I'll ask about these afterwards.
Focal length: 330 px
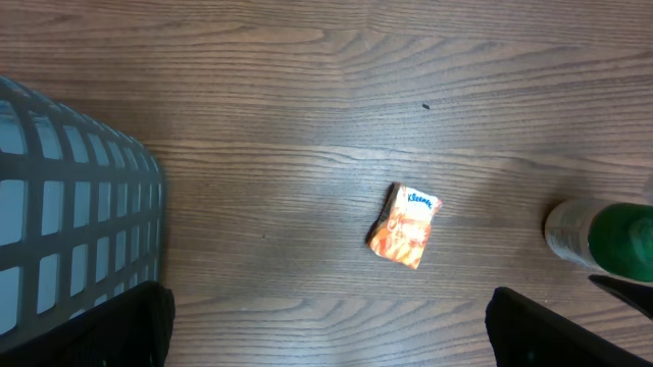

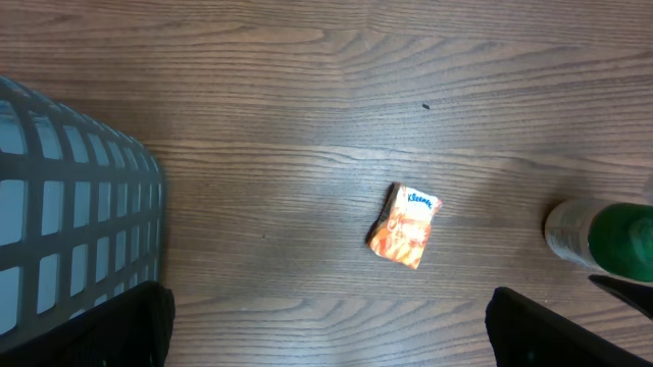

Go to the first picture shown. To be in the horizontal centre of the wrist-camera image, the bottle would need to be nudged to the left.
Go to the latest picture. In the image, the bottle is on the right.
